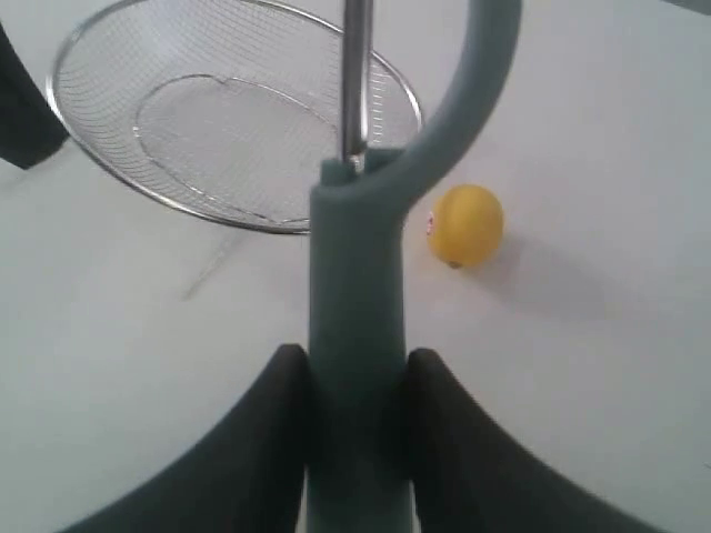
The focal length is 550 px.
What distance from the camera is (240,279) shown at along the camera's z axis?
425 mm

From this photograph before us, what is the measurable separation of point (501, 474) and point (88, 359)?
38.3 cm

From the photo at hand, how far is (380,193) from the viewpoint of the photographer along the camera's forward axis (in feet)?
0.308

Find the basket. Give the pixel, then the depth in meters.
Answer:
(234, 123), 0.497 meters

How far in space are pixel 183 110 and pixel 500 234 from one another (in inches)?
11.94

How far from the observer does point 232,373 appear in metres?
0.389

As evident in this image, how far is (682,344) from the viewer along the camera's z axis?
1.351 feet

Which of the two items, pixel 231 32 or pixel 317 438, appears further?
pixel 231 32

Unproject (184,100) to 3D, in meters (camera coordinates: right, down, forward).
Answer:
(-0.156, -0.131, 0.508)

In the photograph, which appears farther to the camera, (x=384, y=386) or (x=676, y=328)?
(x=676, y=328)

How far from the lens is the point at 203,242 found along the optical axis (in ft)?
1.439

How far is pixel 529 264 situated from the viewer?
440mm

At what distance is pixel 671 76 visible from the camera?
0.547 metres

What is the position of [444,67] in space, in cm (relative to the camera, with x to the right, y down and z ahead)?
(9.0, -17.4, 54.5)

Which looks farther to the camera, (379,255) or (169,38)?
(169,38)

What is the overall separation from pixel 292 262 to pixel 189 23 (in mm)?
249

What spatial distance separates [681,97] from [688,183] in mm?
105

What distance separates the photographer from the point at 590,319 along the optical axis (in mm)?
419
